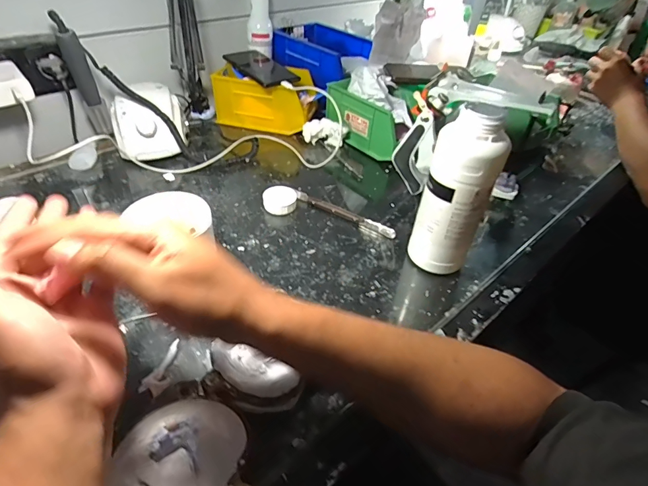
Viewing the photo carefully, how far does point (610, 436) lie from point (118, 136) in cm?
66.8

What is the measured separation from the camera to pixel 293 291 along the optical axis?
436 mm

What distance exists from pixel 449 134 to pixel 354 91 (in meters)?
0.32

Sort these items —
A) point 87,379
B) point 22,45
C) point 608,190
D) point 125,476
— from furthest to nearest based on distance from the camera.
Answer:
point 608,190 → point 22,45 → point 125,476 → point 87,379

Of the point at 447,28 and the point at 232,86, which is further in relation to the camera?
the point at 447,28

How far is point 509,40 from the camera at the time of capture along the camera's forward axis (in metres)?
1.27

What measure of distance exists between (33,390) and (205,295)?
0.09 meters

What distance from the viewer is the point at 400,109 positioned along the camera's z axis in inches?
25.66

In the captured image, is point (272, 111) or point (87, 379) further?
point (272, 111)

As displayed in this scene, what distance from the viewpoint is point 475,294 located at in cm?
45.0

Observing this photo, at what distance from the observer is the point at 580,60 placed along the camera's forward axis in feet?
4.12

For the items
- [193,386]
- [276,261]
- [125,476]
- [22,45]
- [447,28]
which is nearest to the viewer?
[125,476]

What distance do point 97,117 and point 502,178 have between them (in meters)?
0.63

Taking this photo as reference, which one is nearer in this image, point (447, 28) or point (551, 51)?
point (447, 28)

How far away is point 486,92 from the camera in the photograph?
0.52 metres

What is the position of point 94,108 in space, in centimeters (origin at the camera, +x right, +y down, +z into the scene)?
(-35.8, -21.0, 61.0)

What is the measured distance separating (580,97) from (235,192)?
0.90 metres

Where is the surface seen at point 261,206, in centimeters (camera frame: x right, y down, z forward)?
(-8.7, -5.1, 54.6)

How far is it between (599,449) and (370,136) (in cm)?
53.0

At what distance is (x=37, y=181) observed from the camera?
561 mm

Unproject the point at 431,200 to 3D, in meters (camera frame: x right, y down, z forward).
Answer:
(0.115, -0.046, 0.419)

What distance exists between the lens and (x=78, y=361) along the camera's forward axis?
0.21 metres

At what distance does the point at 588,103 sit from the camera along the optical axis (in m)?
0.93
